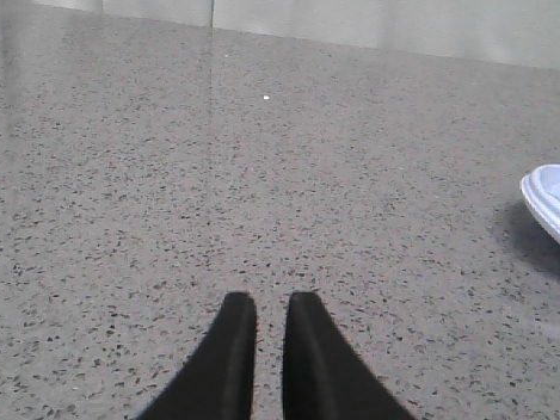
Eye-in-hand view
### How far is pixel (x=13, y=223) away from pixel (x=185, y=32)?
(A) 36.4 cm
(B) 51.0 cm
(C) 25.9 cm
A

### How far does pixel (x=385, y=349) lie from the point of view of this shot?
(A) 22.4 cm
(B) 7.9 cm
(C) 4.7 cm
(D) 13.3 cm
A

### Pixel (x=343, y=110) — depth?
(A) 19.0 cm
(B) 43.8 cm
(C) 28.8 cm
B

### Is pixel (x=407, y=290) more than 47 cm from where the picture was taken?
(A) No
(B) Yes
A

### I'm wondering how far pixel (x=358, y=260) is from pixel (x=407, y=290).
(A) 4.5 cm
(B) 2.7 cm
B

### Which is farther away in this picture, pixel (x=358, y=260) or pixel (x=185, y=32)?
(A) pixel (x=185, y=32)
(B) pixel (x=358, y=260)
A

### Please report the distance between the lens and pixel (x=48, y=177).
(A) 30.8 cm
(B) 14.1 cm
A

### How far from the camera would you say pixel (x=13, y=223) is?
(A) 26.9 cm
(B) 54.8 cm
A

